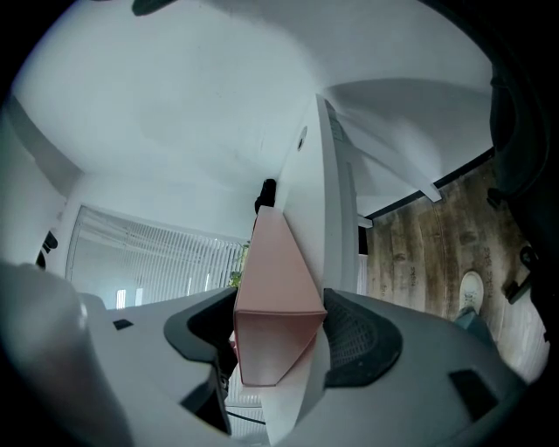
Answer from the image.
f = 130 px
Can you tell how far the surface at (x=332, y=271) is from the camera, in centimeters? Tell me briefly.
In this image, the depth of the surface at (x=332, y=271) is roughly 12.5 centimeters.
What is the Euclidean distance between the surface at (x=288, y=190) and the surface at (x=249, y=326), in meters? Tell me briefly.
The 3D distance between the surface at (x=288, y=190) and the surface at (x=249, y=326) comes to 0.317 meters.
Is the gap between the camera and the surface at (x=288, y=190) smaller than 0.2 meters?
No.
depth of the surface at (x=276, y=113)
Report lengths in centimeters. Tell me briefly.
From the lens, the surface at (x=276, y=113) is about 32.3 centimeters away.
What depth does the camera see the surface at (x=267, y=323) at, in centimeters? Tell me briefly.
The range from the camera to the surface at (x=267, y=323) is 6.9 centimeters.
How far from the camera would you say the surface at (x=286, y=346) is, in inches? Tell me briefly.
Looking through the camera, the surface at (x=286, y=346) is about 3.1 inches away.
